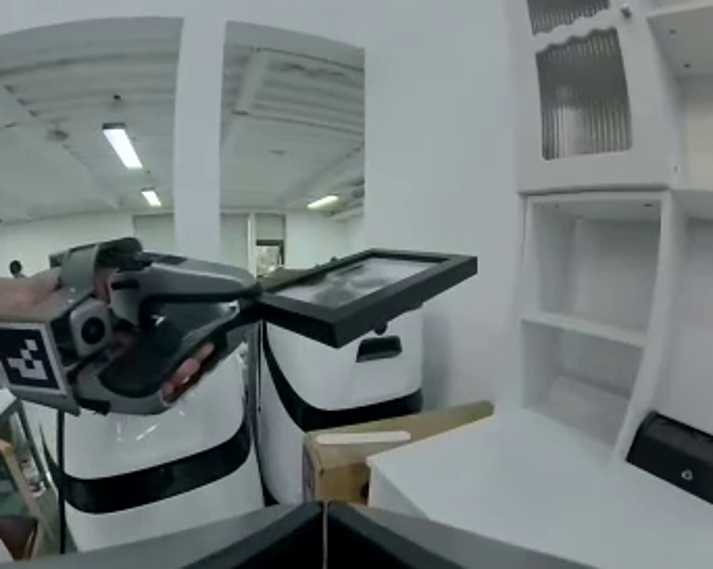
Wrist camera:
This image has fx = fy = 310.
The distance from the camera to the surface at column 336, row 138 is 3.446 m.
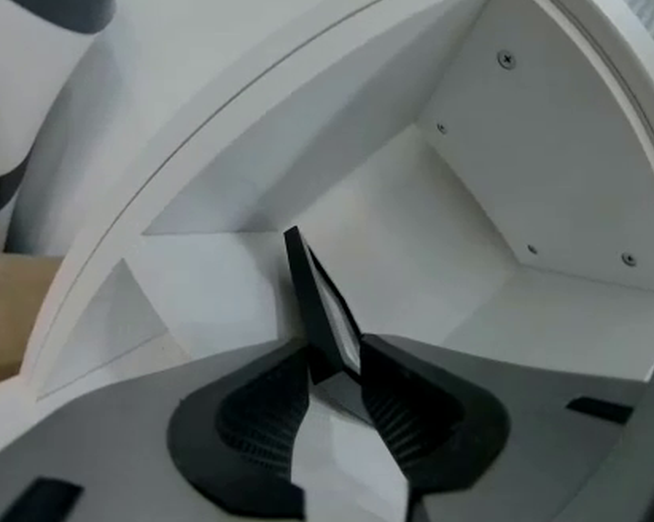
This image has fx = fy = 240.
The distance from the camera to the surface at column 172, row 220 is 0.098 m.
